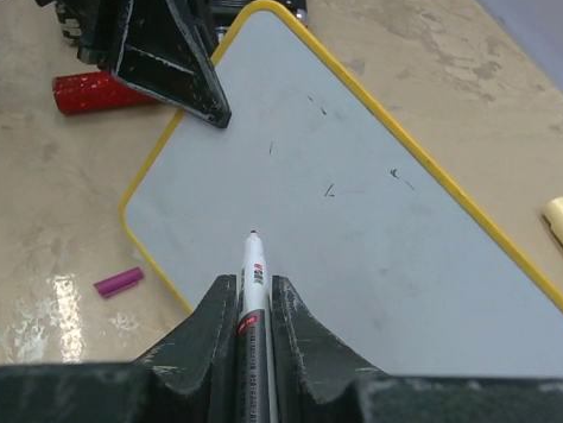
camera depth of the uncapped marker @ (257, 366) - 10.8 cm
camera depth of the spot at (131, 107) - 52.8 cm
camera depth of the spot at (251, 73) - 28.6 cm
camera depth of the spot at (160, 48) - 29.6 cm
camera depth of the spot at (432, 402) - 3.2 cm
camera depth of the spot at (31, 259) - 41.0 cm
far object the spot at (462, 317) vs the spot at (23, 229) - The spot at (23, 229)
